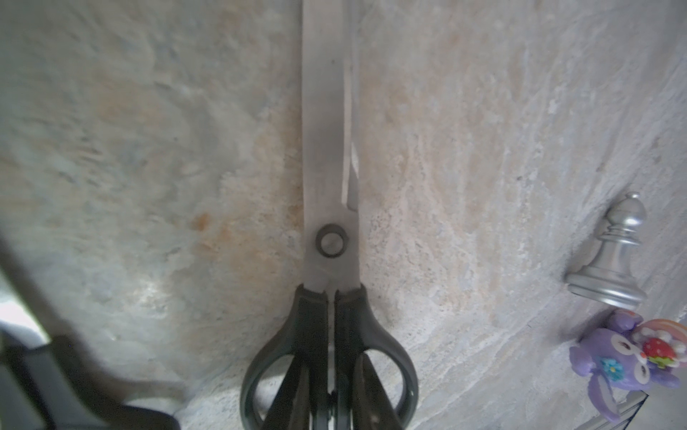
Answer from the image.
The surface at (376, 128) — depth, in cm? 7 cm.
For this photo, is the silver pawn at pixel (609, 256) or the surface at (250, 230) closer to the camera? The surface at (250, 230).
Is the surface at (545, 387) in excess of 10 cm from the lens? Yes.
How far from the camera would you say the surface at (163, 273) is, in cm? 7 cm.
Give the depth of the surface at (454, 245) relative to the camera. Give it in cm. 10 cm.
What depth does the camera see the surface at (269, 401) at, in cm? 9 cm.
